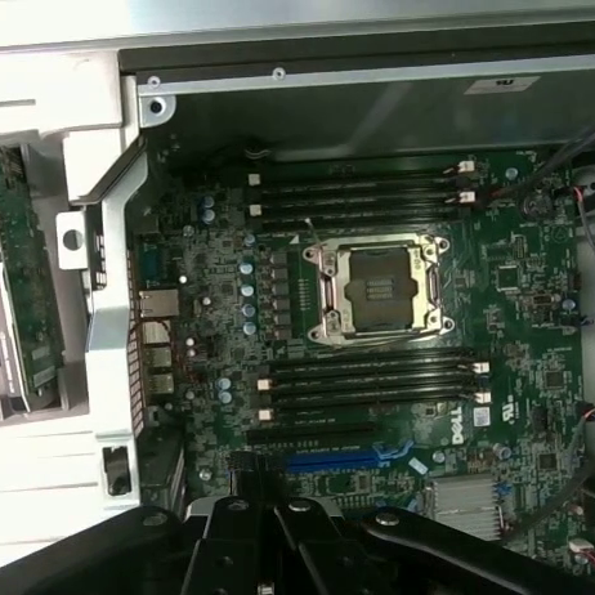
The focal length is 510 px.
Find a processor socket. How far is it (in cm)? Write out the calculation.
Position in the image: (380, 286)
Edge pixels: (319, 293), (439, 286)
Size in the image = √((439 - 319)² + (293 - 286)²) = 120 px
True size ≈ 8.3 cm
Depth = focal length × true size / size in the image = 510 × 8.3 / 120 = 35.3 cm
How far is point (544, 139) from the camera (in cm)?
33.9
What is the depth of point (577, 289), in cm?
35.0
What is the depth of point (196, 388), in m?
0.352
